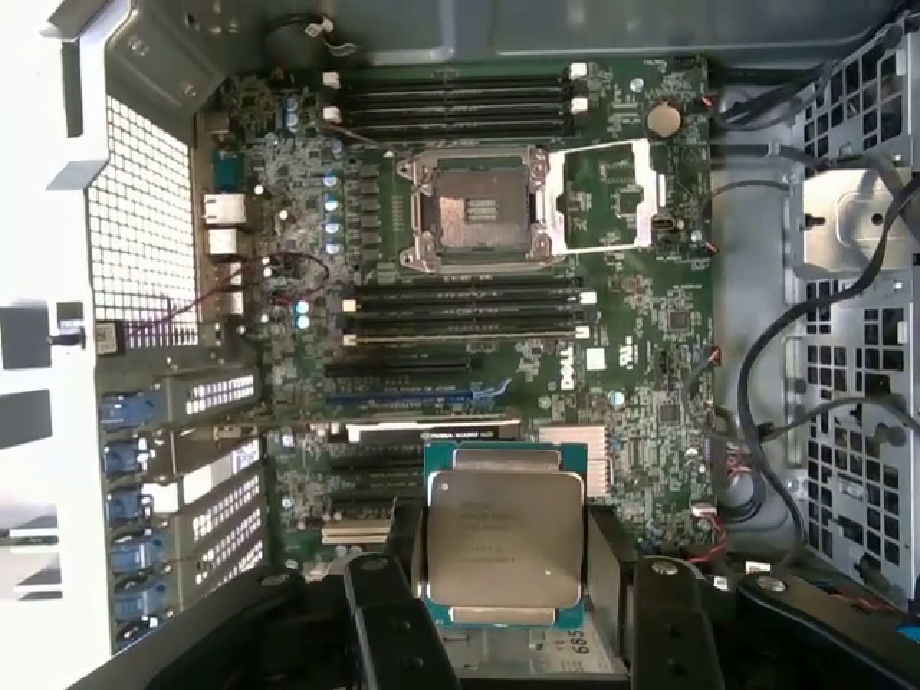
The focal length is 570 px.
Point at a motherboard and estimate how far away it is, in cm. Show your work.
Pixel: (483, 252)
Endpoints: (246, 323), (710, 301)
Size in the image = √((710 - 246)² + (323 - 301)²) = 465 px
Physical size ≈ 29.1 cm
Depth = focal length · physical size / size in the image = 570 · 29.1 / 465 = 35.7 cm
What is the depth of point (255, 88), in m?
0.350
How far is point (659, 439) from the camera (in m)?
0.359
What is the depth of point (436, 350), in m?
0.357
